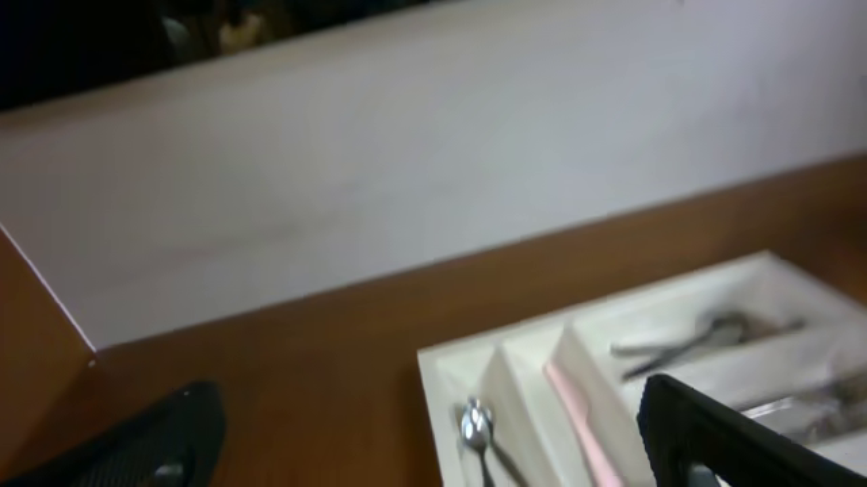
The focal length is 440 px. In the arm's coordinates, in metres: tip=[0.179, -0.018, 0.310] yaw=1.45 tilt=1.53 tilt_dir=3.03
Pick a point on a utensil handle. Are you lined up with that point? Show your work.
Utensil handle: at (504, 457)
Spot straight below the gripper: below the image
Offset right in the image ≈ 0.007 m
Offset up in the image ≈ 0.203 m
Image right, in the arm's axes = (cos(yaw), sin(yaw)) = (cos(1.45), sin(1.45)) = (0.121, 0.993)
Image up, in the arm's axes = (-sin(yaw), cos(yaw)) = (-0.993, 0.121)
Move = offset right · image right + offset up · image up = 0.007 · (0.121, 0.993) + 0.203 · (-0.993, 0.121) = (-0.201, 0.032) m
New position = tip + move = (0.179, -0.018) + (-0.201, 0.032) = (-0.022, 0.014) m
Distance to move = √((-0.201)² + 0.032²) = 0.204 m
Lined up (within 0.02 m)? 0.204 ≥ 0.02, so no
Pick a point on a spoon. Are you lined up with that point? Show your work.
Spoon: at (474, 420)
Spot straight below the gripper: below the image
Offset right in the image ≈ -0.016 m
Offset up in the image ≈ 0.234 m
Image right, in the arm's axes = (cos(yaw), sin(yaw)) = (cos(1.45), sin(1.45)) = (0.121, 0.993)
Image up, in the arm's axes = (-sin(yaw), cos(yaw)) = (-0.993, 0.121)
Move = offset right · image right + offset up · image up = -0.016 · (0.121, 0.993) + 0.234 · (-0.993, 0.121) = (-0.234, 0.012) m
New position = tip + move = (0.179, -0.018) + (-0.234, 0.012) = (-0.055, -0.006) m
Distance to move = √((-0.234)² + 0.012²) = 0.234 m
Lined up (within 0.02 m)? 0.234 ≥ 0.02, so no
